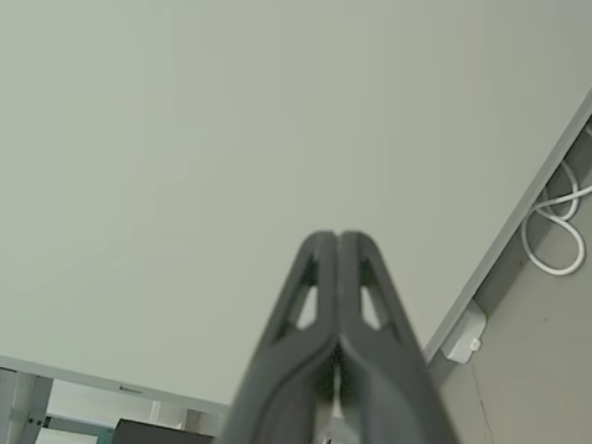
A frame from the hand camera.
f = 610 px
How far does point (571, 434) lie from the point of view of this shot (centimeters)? 70.5
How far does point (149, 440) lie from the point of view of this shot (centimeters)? 230.5
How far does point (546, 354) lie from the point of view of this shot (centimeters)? 78.9
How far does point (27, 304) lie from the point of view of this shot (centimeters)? 88.7
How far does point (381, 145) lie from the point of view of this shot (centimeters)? 76.1
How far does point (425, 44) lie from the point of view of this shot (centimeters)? 69.0
